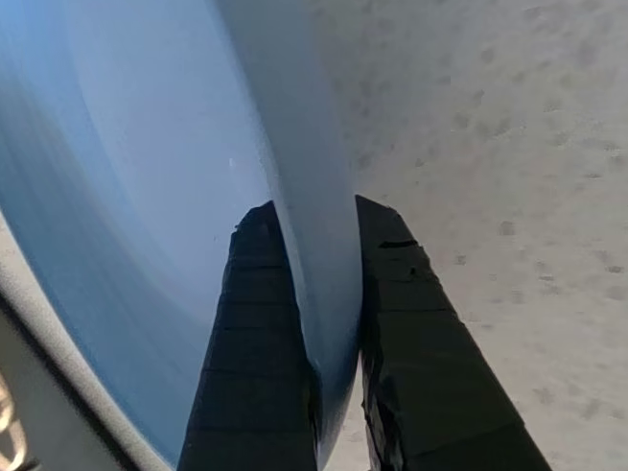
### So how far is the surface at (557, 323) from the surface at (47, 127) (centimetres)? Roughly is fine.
18 centimeters

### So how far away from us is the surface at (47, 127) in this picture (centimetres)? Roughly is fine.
22 centimeters

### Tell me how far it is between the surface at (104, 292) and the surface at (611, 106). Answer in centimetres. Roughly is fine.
17 centimeters

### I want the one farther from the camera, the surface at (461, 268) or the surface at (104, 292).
The surface at (104, 292)

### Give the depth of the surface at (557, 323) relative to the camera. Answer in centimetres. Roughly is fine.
14 centimeters

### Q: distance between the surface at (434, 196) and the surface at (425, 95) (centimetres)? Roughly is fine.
2 centimeters

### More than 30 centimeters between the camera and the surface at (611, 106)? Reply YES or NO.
NO

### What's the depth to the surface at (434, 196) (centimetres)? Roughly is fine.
15 centimeters

